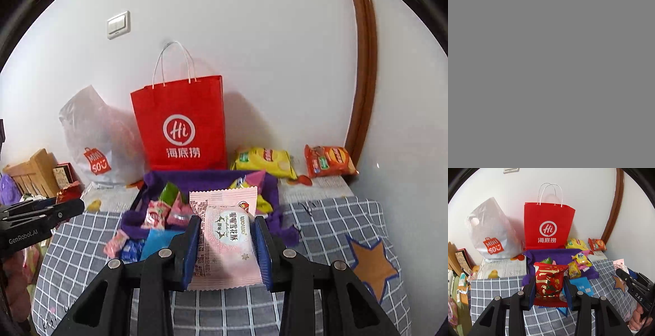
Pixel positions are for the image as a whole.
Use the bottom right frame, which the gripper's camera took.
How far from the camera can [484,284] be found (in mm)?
243

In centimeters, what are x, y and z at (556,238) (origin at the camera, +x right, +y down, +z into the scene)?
(3.5, -10.3, 40.2)

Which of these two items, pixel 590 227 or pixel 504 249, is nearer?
pixel 504 249

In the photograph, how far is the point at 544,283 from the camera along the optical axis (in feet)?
0.317

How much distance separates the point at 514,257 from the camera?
0.406 m

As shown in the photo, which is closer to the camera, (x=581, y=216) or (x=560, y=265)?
(x=560, y=265)

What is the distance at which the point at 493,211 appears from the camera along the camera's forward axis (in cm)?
19.2

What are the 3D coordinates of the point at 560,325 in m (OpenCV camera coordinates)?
(0.038, 0.236, 0.200)

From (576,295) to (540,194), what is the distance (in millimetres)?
459

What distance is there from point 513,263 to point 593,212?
631 mm

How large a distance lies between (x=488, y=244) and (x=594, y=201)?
69.6 centimetres

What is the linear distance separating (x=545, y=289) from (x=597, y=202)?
638mm

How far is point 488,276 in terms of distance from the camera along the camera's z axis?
0.290 m

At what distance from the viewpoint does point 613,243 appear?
0.545m

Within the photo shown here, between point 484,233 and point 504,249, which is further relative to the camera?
point 504,249

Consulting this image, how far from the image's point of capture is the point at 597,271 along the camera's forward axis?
399mm

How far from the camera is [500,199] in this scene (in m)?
0.273
